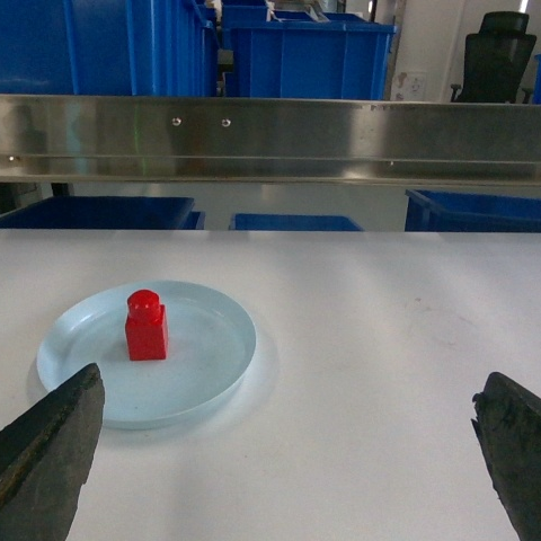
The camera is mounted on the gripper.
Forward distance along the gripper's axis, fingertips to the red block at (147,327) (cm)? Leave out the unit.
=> 22.1
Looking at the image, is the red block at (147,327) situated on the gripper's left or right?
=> left
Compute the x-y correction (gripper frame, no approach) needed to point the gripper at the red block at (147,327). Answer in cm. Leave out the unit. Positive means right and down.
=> [-9.8, 14.8]
